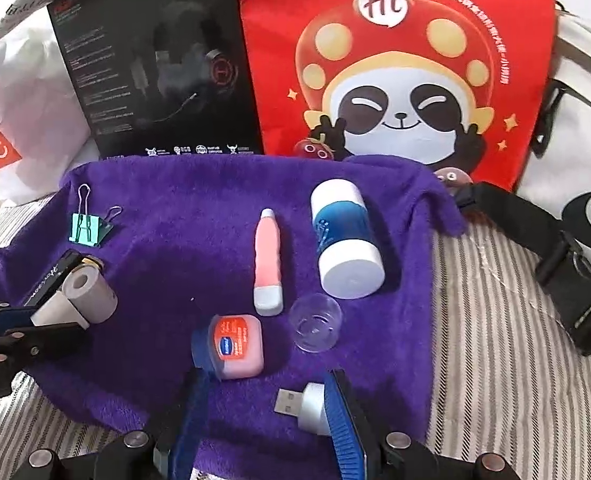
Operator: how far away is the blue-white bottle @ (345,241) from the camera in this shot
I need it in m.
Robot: 0.175 metres
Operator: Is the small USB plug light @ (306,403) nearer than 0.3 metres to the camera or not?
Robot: yes
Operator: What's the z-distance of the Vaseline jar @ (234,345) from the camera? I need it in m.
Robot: 0.151 metres
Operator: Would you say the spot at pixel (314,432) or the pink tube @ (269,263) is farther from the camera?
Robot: the pink tube @ (269,263)
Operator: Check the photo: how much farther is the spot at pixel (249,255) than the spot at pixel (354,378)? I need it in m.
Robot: 0.066 metres
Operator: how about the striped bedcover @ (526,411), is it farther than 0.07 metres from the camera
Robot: yes
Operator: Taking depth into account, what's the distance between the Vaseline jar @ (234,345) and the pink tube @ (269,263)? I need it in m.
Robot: 0.062 metres
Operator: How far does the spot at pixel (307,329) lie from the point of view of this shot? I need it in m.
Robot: 0.175 metres
